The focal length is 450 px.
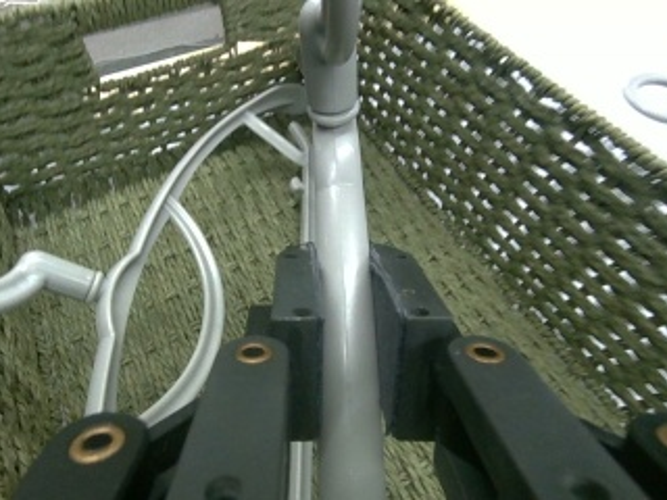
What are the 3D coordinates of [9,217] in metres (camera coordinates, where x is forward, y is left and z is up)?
(0.263, 0.199, 0.020)

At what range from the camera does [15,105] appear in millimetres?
234

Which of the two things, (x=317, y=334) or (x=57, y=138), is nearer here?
(x=317, y=334)

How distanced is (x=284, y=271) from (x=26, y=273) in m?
0.106

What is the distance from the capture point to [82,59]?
237 millimetres

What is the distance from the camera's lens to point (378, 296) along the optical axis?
96 mm

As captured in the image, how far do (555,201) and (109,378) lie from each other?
0.213 meters

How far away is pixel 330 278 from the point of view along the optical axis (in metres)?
0.105

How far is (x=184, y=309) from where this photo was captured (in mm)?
248

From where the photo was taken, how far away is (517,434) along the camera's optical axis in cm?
5.6

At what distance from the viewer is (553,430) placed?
0.057m

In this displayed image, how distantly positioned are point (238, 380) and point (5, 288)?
11.8 cm

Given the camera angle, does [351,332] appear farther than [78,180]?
No

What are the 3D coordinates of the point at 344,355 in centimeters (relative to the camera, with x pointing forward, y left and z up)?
(9.3, -0.2, -2.1)

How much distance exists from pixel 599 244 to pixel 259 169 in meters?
0.206

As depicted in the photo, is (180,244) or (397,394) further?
(180,244)

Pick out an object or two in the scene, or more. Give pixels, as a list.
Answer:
- grey plastic hanger [336, 178]

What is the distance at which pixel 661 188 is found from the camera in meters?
0.174
